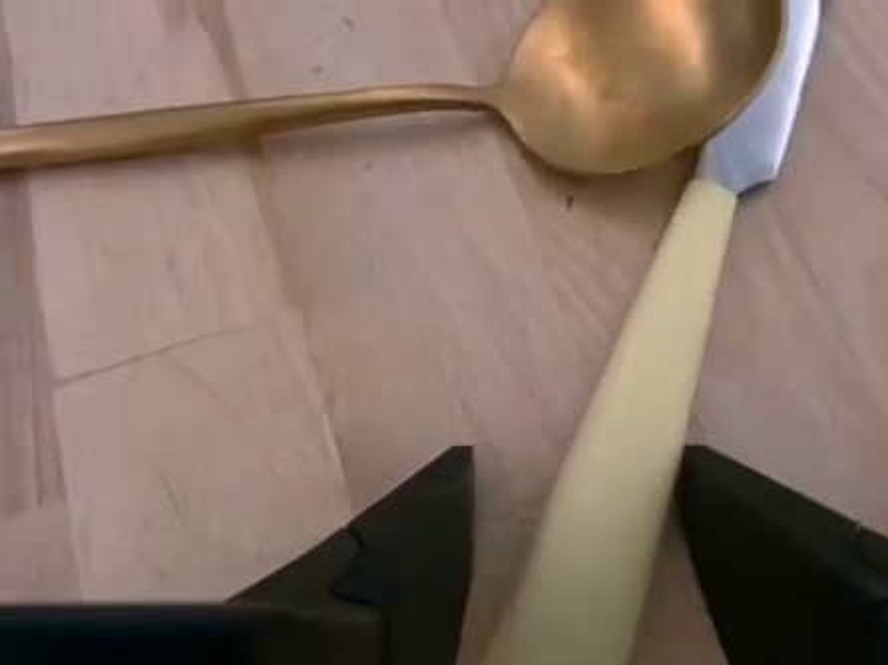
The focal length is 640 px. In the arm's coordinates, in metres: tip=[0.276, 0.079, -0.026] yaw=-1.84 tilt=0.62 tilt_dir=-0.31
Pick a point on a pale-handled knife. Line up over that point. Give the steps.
Pale-handled knife: at (640, 379)
Spot straight below the gripper: (576, 471)
Offset right in the image ≈ 0.007 m
Offset up in the image ≈ 0.011 m
Image right, in the arm's axes = (cos(yaw), sin(yaw)) = (cos(-1.84), sin(-1.84)) = (-0.266, -0.964)
Image up, in the arm's axes = (-sin(yaw), cos(yaw)) = (0.964, -0.266)
Move = offset right · image right + offset up · image up = 0.007 · (-0.266, -0.964) + 0.011 · (0.964, -0.266) = (0.009, -0.010) m
Goal = tip + move = (0.276, 0.079) + (0.009, -0.010) = (0.285, 0.069) m
Length of the move = √(0.009² + (-0.010)²) = 0.013 m
Lined up already (within 0.02 m)? 0.013 < 0.02, so yes
